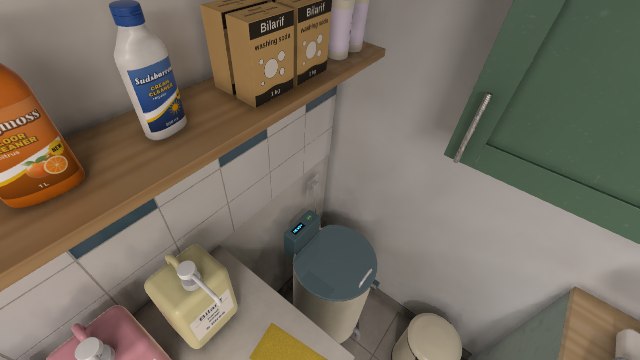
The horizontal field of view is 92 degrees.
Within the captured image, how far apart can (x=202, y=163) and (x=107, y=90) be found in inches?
9.26

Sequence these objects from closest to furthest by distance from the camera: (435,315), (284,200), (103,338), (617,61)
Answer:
(617,61)
(103,338)
(284,200)
(435,315)

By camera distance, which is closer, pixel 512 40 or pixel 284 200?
pixel 512 40

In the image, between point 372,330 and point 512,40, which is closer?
point 512,40

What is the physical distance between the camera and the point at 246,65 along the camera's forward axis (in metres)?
0.598

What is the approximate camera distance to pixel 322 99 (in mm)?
1205

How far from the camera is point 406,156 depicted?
4.020ft

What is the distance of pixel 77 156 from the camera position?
1.698 feet

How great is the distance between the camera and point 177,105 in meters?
0.555

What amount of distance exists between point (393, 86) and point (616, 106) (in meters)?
0.665

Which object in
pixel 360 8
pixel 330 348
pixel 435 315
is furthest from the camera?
pixel 435 315

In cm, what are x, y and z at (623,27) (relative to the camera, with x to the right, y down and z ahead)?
(44.6, -22.4, 45.4)

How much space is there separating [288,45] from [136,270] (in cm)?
71.3

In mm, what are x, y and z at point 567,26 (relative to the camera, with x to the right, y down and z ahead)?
(393, -244, 491)

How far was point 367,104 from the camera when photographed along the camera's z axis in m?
1.206

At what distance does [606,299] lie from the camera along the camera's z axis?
3.397ft

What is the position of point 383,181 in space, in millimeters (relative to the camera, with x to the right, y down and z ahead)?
(283, 7, 1377)

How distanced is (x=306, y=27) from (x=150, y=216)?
1.967 feet

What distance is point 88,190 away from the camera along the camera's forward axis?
0.467 m

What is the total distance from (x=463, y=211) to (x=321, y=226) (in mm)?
916

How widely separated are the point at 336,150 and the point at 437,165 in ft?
1.566

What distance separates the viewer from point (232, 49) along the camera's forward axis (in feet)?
1.965

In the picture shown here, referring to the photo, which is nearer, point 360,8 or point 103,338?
point 103,338
